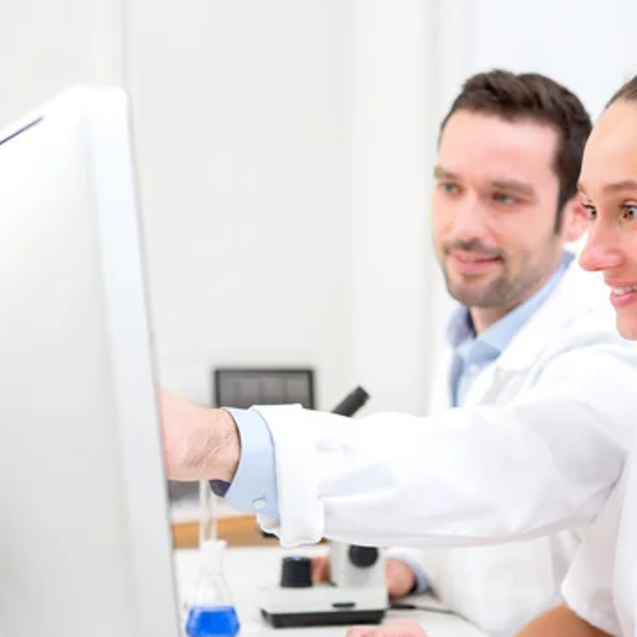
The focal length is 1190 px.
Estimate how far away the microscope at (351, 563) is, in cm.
170.7
